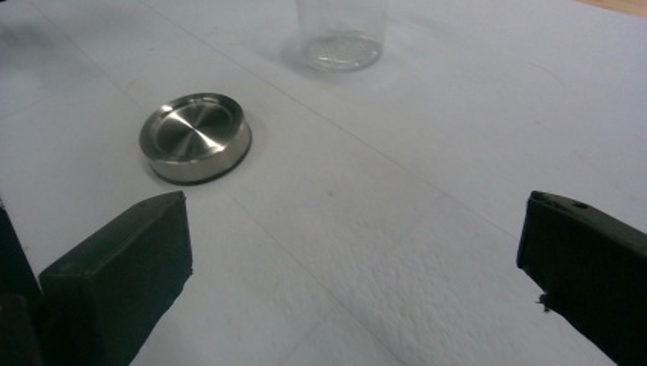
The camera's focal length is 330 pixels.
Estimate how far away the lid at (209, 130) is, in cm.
21.3
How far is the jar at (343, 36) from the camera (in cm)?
29.5
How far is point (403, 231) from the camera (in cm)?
19.1
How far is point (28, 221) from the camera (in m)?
0.207
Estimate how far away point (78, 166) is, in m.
0.235
